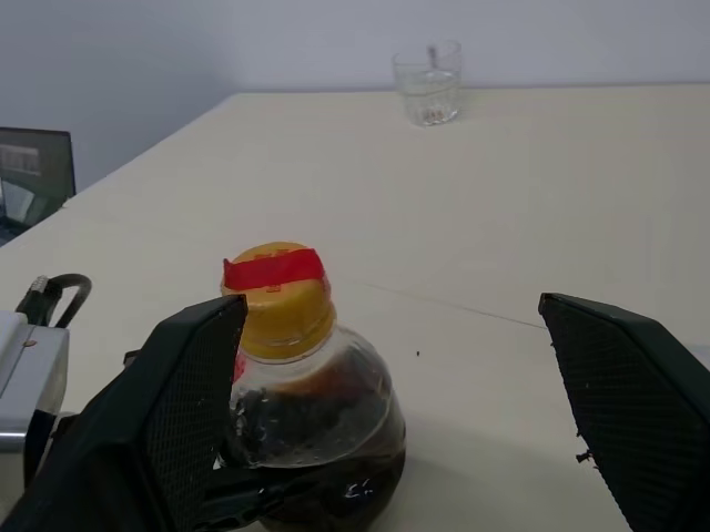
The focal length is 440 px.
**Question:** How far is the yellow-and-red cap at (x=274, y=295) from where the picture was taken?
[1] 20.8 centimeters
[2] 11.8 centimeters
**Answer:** [2] 11.8 centimeters

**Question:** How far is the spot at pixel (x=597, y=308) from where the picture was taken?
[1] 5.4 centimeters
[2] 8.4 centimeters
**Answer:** [2] 8.4 centimeters

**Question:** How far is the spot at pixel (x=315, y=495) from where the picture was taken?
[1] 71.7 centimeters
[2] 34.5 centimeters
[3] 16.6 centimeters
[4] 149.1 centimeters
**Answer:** [3] 16.6 centimeters

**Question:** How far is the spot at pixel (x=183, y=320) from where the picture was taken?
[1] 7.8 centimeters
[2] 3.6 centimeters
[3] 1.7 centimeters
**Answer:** [1] 7.8 centimeters

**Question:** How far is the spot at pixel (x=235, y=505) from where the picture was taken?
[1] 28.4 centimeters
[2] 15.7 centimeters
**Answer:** [2] 15.7 centimeters

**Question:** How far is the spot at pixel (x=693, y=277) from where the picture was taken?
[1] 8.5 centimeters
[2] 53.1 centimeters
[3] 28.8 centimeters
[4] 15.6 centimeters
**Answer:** [3] 28.8 centimeters

